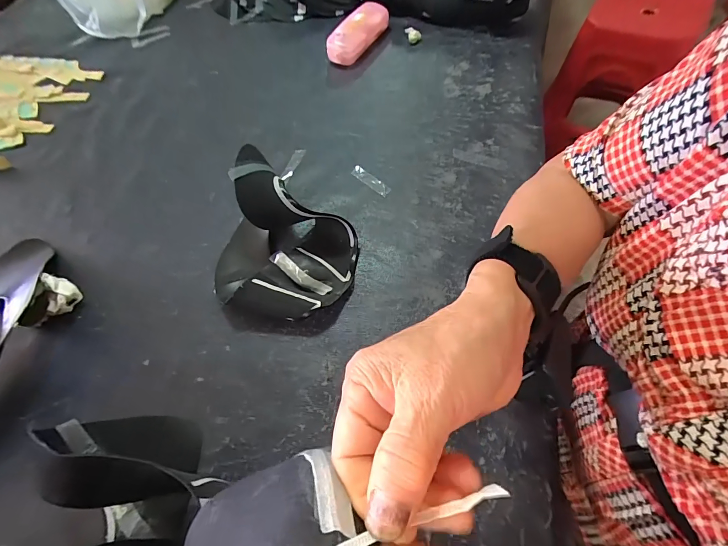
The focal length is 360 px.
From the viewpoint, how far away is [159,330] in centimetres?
39.0

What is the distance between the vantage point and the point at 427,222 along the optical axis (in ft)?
1.372

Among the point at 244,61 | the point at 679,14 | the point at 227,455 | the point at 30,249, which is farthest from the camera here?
the point at 679,14

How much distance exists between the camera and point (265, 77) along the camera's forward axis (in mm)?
510

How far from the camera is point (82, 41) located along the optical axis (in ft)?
2.204

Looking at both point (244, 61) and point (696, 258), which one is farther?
point (244, 61)

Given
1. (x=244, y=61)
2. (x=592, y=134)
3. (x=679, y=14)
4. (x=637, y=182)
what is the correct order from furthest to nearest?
(x=679, y=14)
(x=244, y=61)
(x=592, y=134)
(x=637, y=182)

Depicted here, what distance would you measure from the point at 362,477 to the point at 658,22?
48.90 inches

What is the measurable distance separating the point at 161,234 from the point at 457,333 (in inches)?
16.58

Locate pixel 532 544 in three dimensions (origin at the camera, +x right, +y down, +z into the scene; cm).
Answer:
(12.5, 20.1, 26.9)

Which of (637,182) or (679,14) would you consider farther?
(679,14)

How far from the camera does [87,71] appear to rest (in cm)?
62.7

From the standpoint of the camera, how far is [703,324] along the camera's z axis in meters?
0.193

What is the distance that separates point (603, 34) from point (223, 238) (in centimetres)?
103.3

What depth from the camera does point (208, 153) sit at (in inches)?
19.88

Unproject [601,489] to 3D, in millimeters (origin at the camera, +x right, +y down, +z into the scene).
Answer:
(185, 168, 279)

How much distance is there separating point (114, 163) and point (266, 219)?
1.037 feet

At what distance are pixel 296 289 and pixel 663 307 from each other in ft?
0.978

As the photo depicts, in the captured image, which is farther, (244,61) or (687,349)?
(244,61)

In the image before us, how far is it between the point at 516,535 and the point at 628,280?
0.207 meters

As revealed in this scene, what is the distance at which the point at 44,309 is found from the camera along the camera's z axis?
1.310 feet

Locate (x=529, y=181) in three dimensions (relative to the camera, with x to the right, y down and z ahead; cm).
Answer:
(13.7, -7.5, 28.9)

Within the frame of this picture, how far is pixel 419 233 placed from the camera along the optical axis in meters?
0.413
